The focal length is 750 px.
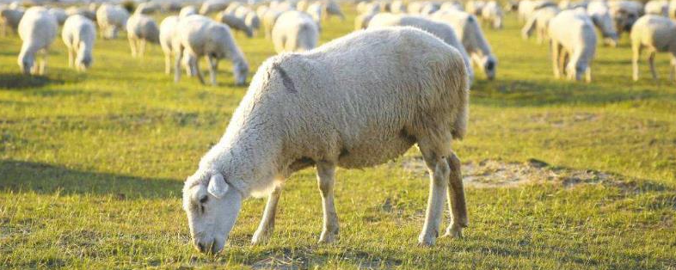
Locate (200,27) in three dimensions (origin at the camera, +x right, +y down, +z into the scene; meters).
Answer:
(-3.93, -3.09, 21.46)

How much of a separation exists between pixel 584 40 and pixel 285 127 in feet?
61.0

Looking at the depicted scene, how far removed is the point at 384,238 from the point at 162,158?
19.4ft

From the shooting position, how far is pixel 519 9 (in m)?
59.1

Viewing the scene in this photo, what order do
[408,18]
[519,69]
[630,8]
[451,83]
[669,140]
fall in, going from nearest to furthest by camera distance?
[451,83], [669,140], [408,18], [519,69], [630,8]

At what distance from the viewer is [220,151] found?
6.50 metres

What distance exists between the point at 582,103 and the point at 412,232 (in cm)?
1237

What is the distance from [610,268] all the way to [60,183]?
7447mm

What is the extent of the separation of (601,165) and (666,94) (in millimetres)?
8532

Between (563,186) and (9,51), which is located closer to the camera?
(563,186)

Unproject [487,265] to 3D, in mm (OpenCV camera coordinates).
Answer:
(1322, 1154, 6634)

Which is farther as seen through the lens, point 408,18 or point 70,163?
point 408,18

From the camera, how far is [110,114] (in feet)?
51.3

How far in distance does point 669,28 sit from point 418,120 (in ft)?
60.0

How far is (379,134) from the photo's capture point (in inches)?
284

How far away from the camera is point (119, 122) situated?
15.1 m

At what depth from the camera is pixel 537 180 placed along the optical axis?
10.7 m

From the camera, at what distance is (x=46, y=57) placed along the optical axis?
22849 millimetres

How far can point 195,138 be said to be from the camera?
13.9 metres

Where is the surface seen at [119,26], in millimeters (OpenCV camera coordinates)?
(-12720, -6323, 43561)

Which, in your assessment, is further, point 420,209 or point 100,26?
point 100,26

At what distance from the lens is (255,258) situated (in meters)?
6.42

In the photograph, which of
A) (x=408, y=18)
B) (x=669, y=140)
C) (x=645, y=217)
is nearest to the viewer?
(x=645, y=217)
